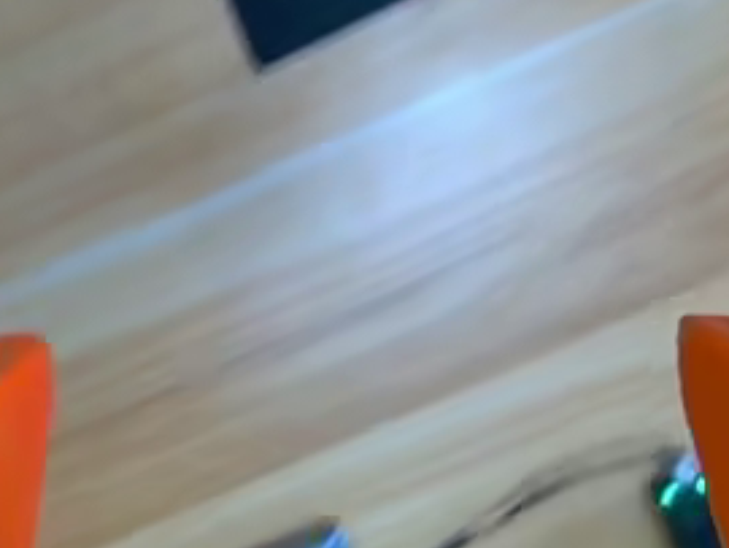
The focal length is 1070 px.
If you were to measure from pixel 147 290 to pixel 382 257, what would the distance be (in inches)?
2.89

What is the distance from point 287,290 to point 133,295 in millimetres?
48

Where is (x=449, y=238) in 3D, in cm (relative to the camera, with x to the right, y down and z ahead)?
(2.6, -1.1, 33.4)

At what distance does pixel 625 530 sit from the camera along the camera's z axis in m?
0.365

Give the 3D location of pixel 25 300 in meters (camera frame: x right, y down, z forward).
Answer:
(-0.104, 0.008, 0.321)

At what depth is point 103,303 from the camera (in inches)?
12.77

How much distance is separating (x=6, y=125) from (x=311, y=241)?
0.319 ft

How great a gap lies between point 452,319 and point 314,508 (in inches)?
3.04

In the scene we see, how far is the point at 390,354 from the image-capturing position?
1.116 feet

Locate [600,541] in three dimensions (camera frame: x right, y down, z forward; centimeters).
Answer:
(8.0, 9.1, 36.4)

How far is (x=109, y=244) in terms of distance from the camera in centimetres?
32.1

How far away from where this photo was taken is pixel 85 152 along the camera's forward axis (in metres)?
0.314

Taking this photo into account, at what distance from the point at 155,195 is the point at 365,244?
0.217ft

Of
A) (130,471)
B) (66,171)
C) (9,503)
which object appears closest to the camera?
(9,503)

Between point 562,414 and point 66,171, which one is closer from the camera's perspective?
point 66,171

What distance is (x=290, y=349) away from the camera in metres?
0.335

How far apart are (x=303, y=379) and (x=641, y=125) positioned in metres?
0.131

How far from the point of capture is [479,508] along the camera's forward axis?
14.02 inches

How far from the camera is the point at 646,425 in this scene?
357mm

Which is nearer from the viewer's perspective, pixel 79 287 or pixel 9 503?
pixel 9 503

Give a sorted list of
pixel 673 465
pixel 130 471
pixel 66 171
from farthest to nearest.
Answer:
1. pixel 673 465
2. pixel 130 471
3. pixel 66 171

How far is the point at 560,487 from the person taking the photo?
35.8 cm

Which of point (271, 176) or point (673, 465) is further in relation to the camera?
point (673, 465)
